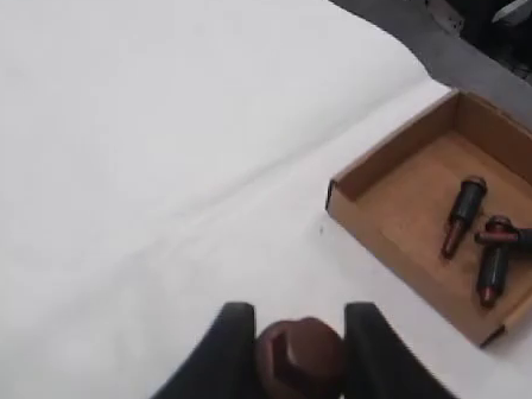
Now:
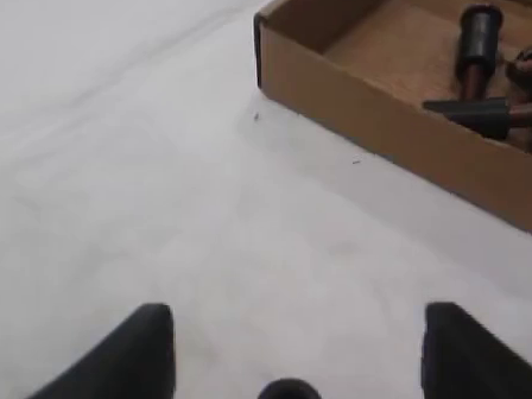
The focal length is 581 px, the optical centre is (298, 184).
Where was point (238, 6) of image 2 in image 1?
[321, 140]
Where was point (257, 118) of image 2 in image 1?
[321, 230]
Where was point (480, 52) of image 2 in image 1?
[464, 214]
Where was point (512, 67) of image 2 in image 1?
[478, 234]
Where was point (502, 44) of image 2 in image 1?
[485, 202]
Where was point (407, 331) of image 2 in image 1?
hidden
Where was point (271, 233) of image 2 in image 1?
[320, 310]
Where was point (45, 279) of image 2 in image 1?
[199, 316]
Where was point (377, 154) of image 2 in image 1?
[388, 269]
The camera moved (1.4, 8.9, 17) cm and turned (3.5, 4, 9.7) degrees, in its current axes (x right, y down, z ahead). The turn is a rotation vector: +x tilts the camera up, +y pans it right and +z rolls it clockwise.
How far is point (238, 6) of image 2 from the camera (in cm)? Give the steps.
Match in image 1: (321, 140)
Lens distortion: small
With the camera's turn undone = (321, 140) rotated by (-3.5, -4, -9.7) degrees = (276, 176)
Disparity in y = 176 - 6 = 170 px
Pixels from centre = 176 - 184 = -8 px
Depth = (focal length · move down - pixels from centre · move ahead) / disparity = (581 · 8.9 - (-8) · 17) / 170 = (5170.9 - (-136)) / 170 = 5306.9 / 170 = 31.2 cm
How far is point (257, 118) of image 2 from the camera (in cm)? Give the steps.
Match in image 1: (321, 230)
Lens distortion: small
With the camera's turn undone = (321, 230) rotated by (-3.5, -4, -9.7) degrees = (291, 265)
Disparity in y = 265 - 118 = 147 px
Pixels from centre = 265 - 184 = 81 px
Depth = (focal length · move down - pixels from centre · move ahead) / disparity = (581 · 8.9 - 81 · 17) / 147 = (5170.9 - 1377) / 147 = 3793.9 / 147 = 25.8 cm
